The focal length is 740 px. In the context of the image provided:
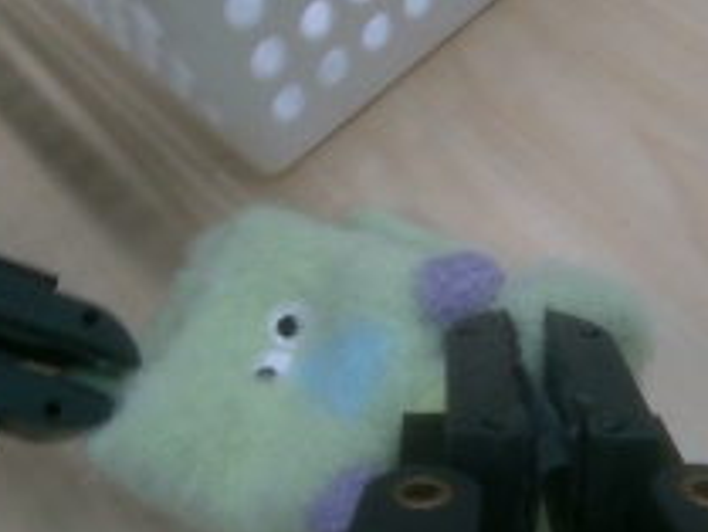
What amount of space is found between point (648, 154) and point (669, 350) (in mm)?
54

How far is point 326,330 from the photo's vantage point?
0.118 m

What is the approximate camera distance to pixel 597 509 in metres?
0.072

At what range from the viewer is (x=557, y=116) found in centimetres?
19.3

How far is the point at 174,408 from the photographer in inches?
4.82

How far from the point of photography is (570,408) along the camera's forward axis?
0.081m

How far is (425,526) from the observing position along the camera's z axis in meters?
0.062

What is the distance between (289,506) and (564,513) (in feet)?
0.149

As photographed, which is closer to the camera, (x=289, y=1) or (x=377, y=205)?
(x=289, y=1)

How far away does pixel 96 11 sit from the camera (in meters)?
0.211

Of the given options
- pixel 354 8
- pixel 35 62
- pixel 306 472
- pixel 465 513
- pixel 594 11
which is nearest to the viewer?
pixel 465 513

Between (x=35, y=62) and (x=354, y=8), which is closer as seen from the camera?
(x=354, y=8)

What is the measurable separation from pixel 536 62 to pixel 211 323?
0.126 m

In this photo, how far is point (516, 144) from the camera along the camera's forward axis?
0.631 ft

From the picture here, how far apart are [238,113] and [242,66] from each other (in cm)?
1.3

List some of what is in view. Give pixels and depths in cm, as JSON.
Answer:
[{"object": "mitten", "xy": [276, 408], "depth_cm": 11.5}, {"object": "purple ear", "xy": [462, 282], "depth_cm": 10.6}]

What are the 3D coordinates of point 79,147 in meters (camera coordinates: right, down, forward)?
(-0.080, -0.034, 0.233)

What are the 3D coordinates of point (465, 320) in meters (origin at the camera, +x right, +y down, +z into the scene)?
(0.016, 0.008, 0.102)
